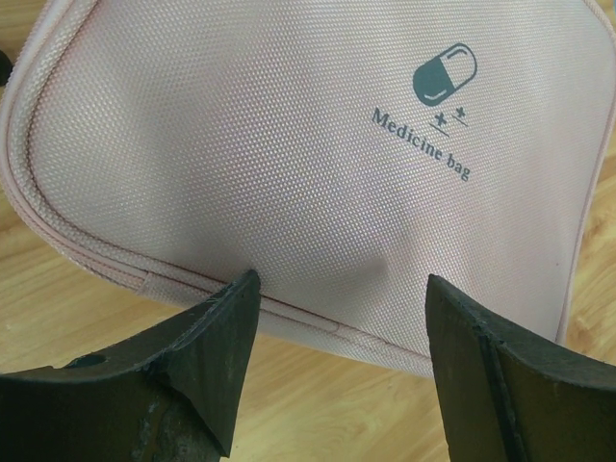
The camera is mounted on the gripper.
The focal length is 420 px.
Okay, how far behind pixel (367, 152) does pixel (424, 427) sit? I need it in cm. 13.8
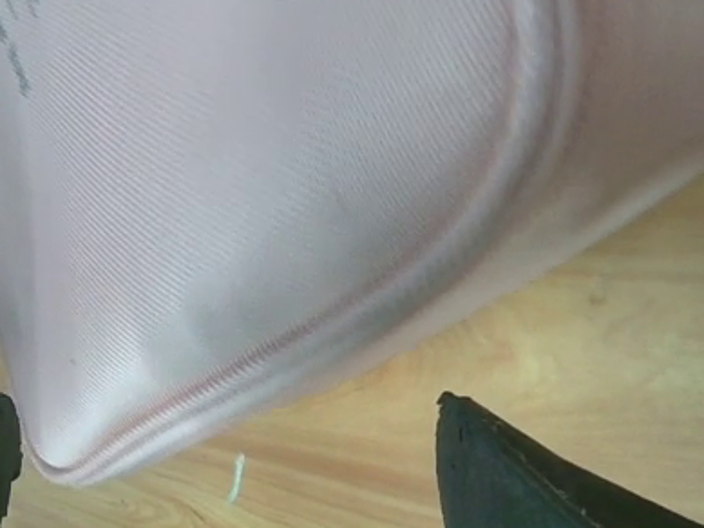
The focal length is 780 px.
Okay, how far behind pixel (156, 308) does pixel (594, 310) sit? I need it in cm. 3.9
